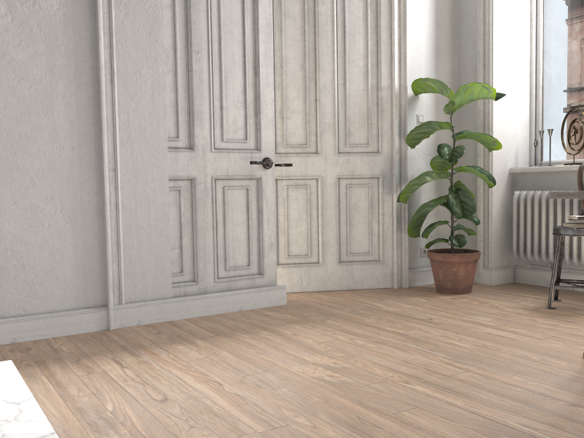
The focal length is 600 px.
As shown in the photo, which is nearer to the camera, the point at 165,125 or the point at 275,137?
the point at 165,125

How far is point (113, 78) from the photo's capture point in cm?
347

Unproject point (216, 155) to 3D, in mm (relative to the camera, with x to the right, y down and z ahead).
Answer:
(-496, -414, 3885)

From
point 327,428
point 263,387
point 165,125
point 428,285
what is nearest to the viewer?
point 327,428

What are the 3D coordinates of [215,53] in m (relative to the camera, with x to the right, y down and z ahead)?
(-0.50, -1.08, 3.88)

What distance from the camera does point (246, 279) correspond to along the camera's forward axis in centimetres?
403

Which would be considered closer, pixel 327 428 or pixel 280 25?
pixel 327 428

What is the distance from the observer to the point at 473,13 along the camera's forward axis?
16.0ft

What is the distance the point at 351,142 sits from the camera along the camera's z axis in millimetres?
4662

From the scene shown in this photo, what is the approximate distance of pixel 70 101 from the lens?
3.36m

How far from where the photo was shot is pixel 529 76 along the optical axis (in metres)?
4.98

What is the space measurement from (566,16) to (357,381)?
3.72 metres

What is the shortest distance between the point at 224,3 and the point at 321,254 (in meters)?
1.95

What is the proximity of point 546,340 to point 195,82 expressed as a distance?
2.54 m

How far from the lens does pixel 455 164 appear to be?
473 cm

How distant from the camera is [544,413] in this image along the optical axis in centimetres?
212

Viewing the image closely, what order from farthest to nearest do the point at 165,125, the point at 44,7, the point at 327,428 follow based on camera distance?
the point at 165,125 → the point at 44,7 → the point at 327,428

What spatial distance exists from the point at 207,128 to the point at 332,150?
3.77ft

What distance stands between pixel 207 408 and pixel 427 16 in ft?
12.4

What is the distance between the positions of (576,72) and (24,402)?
15.4 feet

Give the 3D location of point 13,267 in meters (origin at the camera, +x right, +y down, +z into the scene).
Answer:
(-1.52, 0.27, 3.23)

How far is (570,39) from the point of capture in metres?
4.73
